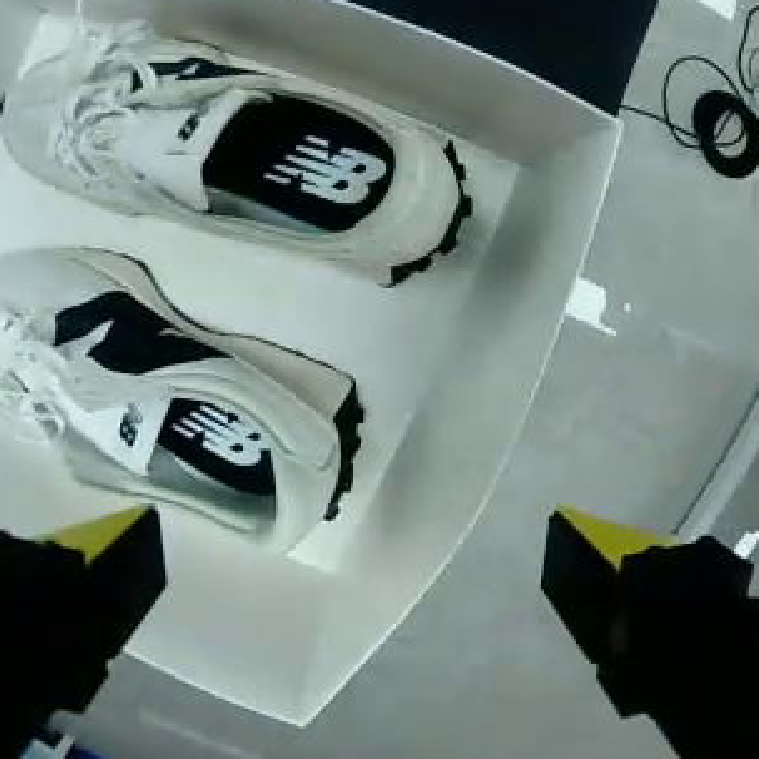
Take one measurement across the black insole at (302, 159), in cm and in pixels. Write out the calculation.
Real size ≈ 6.0 cm
Edge pixels: (282, 213), (323, 105)
Size in pixels = √((323 − 282)² + (213 − 105)²) = 116 px
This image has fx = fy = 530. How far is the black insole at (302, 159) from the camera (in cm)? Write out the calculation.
Distance from the camera = focal length × real size ÷ size in pixels = 530 × 6.0 ÷ 116 = 27.4 cm
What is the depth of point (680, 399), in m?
1.060
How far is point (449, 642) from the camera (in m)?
1.275
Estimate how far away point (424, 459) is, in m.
0.261
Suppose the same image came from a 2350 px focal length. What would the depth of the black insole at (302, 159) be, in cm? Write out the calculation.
Distance from the camera = focal length × real size ÷ size in pixels = 2350 × 6.0 ÷ 116 = 121.6 cm
